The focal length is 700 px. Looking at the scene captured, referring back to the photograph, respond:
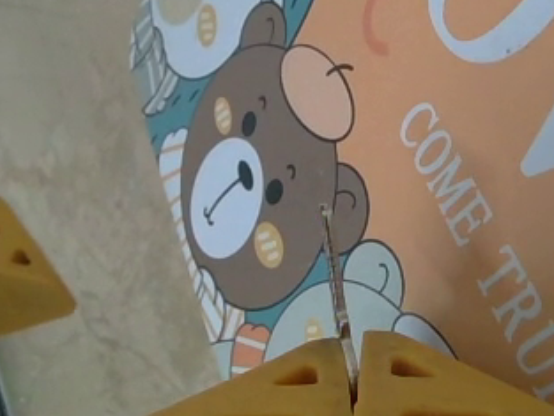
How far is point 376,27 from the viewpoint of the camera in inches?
4.11

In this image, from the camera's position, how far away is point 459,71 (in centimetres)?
9.2

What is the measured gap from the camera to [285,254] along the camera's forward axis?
0.124 meters

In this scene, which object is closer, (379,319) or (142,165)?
(379,319)

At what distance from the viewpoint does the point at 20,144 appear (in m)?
0.486

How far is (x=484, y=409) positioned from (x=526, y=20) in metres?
0.046

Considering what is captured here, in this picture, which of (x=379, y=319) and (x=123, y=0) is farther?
(x=123, y=0)

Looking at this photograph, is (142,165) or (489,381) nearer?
(489,381)

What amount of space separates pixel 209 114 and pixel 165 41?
2.8 centimetres

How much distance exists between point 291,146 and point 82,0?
0.324m

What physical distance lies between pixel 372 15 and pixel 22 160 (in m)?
0.422

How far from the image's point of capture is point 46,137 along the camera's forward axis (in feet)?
1.459

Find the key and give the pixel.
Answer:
(337, 275)

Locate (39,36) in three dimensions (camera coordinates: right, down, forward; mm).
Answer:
(-155, -113, 464)

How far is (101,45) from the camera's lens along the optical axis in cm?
38.0

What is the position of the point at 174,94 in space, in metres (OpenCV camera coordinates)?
(-0.023, -0.026, 0.158)

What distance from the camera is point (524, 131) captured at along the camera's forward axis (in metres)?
0.083

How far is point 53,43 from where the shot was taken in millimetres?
442
